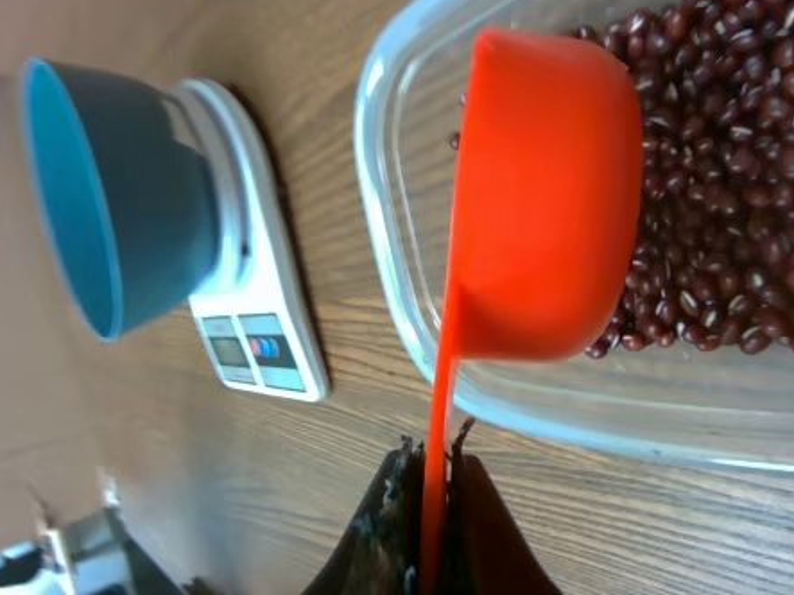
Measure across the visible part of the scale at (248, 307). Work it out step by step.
Real span ≈ 21.4 cm
Opposite edges: (188, 79), (273, 394)
Apparent span = √((273 − 188)² + (394 − 79)²) = 326 px
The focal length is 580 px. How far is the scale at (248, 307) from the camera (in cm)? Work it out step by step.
Depth = focal length × real span ÷ apparent span = 580 × 21.4 ÷ 326 = 38.1 cm
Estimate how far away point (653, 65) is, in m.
0.149
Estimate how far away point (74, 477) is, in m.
1.017
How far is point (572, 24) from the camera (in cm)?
14.9
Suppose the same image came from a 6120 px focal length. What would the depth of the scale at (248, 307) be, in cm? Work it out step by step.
Depth = focal length × real span ÷ apparent span = 6120 × 21.4 ÷ 326 = 401.7 cm
